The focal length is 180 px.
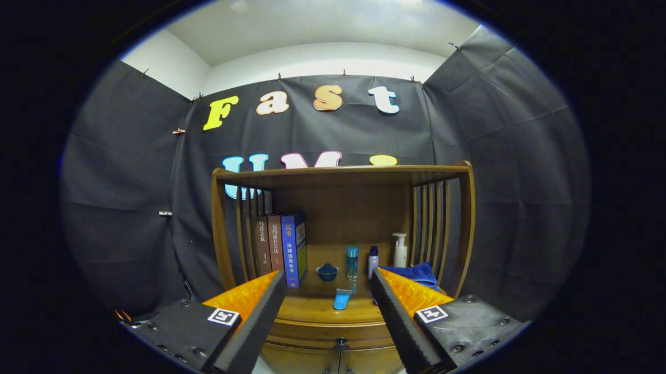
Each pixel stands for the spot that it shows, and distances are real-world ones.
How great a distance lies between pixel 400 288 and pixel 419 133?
135.2 cm

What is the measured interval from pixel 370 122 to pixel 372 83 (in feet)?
1.715

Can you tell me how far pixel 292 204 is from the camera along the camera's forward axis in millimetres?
698

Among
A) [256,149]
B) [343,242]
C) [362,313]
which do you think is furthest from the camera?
[256,149]

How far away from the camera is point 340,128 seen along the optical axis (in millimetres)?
1155

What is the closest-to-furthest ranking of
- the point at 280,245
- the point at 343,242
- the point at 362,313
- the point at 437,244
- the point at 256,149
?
1. the point at 362,313
2. the point at 437,244
3. the point at 280,245
4. the point at 343,242
5. the point at 256,149

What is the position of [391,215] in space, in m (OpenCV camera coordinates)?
(0.218, 0.120, 0.647)

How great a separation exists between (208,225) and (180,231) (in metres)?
0.256

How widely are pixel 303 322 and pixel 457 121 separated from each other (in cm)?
148.8

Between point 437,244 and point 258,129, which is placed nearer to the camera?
point 437,244

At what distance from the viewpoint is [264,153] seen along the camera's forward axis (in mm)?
1080

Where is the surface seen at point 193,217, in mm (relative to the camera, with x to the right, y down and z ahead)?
(-949, 224, 961)

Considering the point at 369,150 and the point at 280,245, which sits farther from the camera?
the point at 369,150

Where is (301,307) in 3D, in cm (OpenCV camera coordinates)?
(-7.8, 35.1, 36.2)

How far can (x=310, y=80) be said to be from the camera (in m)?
1.269

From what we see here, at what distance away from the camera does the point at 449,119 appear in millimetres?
1100

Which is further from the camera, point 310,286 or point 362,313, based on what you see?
point 310,286

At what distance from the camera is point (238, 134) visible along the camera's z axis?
1.099m

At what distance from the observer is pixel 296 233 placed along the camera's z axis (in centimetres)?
52.2

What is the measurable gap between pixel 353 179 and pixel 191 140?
1.351 m

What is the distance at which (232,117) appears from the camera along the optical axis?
3.713ft

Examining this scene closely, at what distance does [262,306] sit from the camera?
7.5cm

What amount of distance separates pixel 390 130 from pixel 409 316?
1.284 m
